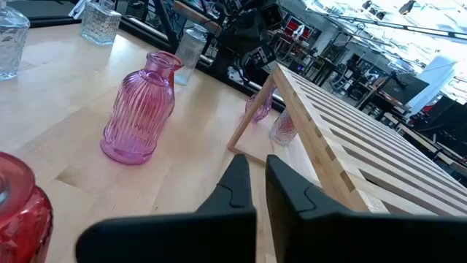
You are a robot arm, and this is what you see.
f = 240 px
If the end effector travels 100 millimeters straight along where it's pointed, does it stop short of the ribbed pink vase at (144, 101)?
Yes
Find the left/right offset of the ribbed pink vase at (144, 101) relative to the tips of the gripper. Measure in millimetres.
Relative to the jaws, the side-to-side position of the ribbed pink vase at (144, 101) is 107 millimeters to the left.
